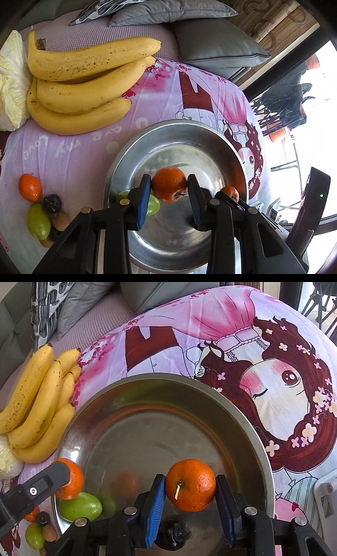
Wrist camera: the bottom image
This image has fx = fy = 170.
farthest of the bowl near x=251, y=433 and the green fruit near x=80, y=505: green fruit
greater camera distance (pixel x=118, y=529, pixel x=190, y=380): pixel x=190, y=380
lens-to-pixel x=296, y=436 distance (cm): 11.8
